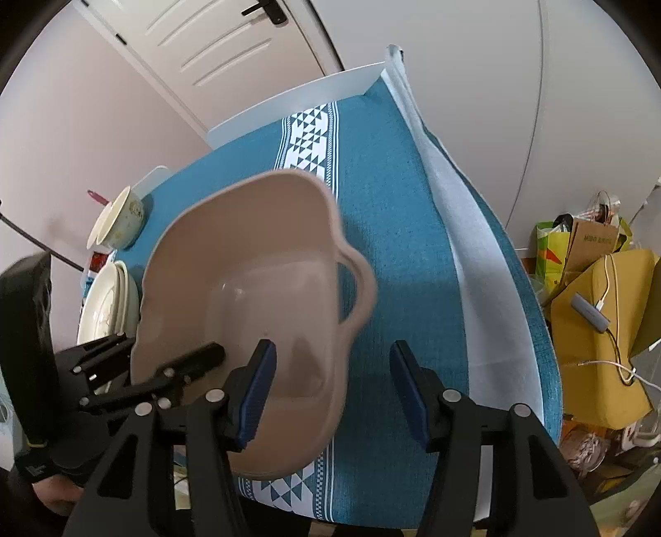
Q: I'm trying to figure out if the white strip at column 475, row 289 or pixel column 421, row 298 is closer to the camera. Which?
(a) pixel column 421, row 298 (b) the white strip at column 475, row 289
A: (b) the white strip at column 475, row 289
Q: What distance is pixel column 229, row 129 from the camera at?
(a) 23.8 in (b) 47.2 in (c) 6.0 in (d) 11.9 in
A: (d) 11.9 in
Q: What's the z-distance of pixel column 431, row 124 from the camera?
(a) 4.0 in (b) 16.2 in (c) 8.0 in (d) 32.4 in
A: (b) 16.2 in
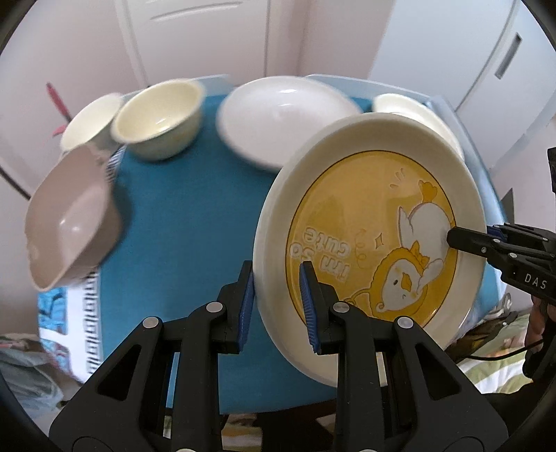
Q: I'm trying to figure out if the blue tabletop at column 181, row 216 or pixel column 276, row 67 is closer to the camera. Which?
(a) pixel column 276, row 67 (b) the blue tabletop at column 181, row 216
A: (b) the blue tabletop at column 181, row 216
Q: What distance is pixel column 117, row 207 from the camera at?
(a) 8.4 in (b) 5.3 in
A: (a) 8.4 in
Q: What's the z-distance of pixel column 429, row 193 from the camera?
(a) 23.4 in (b) 11.1 in (c) 5.3 in
A: (c) 5.3 in
